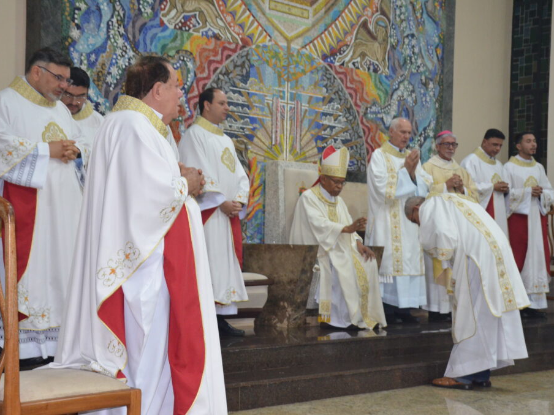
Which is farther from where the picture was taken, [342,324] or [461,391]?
[342,324]

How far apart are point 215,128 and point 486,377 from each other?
2.85 metres

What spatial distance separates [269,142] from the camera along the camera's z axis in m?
7.81

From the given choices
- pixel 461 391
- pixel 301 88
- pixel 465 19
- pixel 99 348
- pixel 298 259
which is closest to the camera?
pixel 99 348

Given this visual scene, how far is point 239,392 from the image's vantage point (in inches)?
186

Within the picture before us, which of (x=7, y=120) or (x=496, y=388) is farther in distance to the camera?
(x=496, y=388)

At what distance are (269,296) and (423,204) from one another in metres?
1.67

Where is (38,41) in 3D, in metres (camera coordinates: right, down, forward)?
(-1.89, -1.32, 6.10)

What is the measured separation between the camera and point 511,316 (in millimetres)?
5357

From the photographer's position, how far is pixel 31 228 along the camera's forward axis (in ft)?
14.6

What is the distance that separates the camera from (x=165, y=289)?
312 cm

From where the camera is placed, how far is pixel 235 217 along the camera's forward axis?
618 cm

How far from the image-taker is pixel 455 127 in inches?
382

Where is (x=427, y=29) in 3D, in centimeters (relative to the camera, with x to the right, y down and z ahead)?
(182, -216, 927)

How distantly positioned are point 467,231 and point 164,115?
2.87 m

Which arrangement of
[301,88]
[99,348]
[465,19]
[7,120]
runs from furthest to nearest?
1. [465,19]
2. [301,88]
3. [7,120]
4. [99,348]

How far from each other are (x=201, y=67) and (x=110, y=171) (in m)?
4.36

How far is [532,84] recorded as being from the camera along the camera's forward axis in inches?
399

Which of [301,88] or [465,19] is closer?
[301,88]

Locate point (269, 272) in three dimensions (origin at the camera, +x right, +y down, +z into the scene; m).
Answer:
(-0.07, 0.56, 6.62)

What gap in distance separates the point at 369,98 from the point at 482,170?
4.95ft

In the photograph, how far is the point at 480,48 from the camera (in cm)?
1006

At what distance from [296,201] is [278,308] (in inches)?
52.2
